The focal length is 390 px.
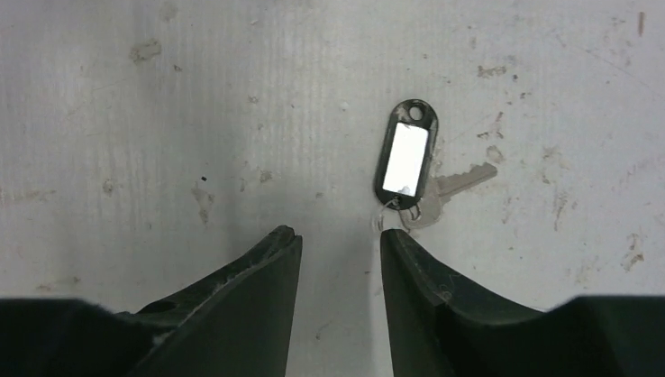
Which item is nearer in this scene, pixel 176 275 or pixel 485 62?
pixel 176 275

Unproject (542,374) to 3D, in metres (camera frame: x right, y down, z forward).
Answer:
(0.022, 0.019, 0.040)

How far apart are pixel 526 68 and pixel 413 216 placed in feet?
0.298

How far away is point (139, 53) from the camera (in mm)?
145

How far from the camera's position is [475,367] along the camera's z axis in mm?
54

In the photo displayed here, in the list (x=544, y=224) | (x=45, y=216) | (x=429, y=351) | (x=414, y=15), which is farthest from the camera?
(x=544, y=224)

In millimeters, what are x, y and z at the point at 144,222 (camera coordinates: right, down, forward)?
(-70, 13, 149)

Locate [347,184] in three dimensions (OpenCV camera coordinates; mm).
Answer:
(7, -2, 166)

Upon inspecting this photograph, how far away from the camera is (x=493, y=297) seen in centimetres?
8.2

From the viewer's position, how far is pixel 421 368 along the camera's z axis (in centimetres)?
8.5

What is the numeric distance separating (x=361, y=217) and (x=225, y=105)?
0.072 meters

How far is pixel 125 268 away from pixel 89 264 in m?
0.012

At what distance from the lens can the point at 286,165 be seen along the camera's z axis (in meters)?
0.160

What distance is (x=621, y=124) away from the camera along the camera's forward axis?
0.652ft

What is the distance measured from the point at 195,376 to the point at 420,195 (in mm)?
132

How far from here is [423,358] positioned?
3.23 inches

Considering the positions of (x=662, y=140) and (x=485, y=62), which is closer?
(x=485, y=62)

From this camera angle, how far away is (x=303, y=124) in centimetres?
16.0

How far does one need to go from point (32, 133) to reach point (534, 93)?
0.210m

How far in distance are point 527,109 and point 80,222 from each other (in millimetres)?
197

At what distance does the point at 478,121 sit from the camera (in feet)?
0.587

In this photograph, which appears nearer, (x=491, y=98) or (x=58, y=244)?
(x=58, y=244)

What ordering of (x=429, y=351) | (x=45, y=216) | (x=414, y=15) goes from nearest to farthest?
(x=429, y=351), (x=45, y=216), (x=414, y=15)
